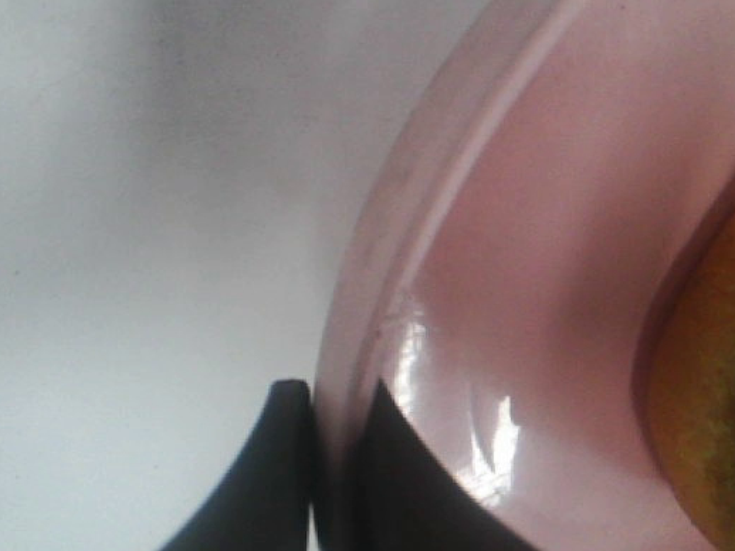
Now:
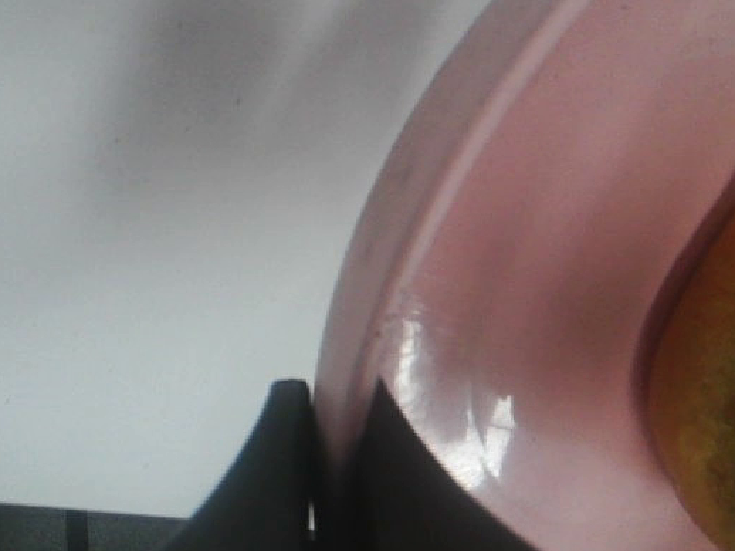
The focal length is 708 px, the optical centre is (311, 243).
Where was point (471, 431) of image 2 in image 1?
moved
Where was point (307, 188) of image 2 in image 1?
[126, 338]
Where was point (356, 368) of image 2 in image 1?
moved
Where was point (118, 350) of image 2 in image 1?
out of view
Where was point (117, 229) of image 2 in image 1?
out of view
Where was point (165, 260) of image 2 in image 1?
out of view
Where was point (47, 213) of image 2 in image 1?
out of view
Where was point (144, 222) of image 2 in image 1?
out of view
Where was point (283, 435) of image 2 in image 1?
on the gripper
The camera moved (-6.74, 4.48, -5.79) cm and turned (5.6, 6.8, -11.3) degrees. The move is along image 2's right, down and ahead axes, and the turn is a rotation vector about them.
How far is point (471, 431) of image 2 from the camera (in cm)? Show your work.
Match in image 1: it moved, so can't triangulate
Depth ≈ 14.4 cm
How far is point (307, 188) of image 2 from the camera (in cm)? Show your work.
Match in image 1: (126, 338)
Lens distortion: small
Corrected for the turn = (126, 338) rotated by (-5.6, -6.8, 11.3) degrees = (6, 365)
Parallax in x = 6 - 307 = -301 px
Pixels from centre = 6 - 311 = -305 px
Depth = (focal length * move right - pixels from centre * move ahead) / parallax = (708 * (-6.74) - (-305) * (-5.79)) / (-301) = (-4771.92 - 1765.95) / (-301) = -6537.87 / (-301) = 21.7 cm
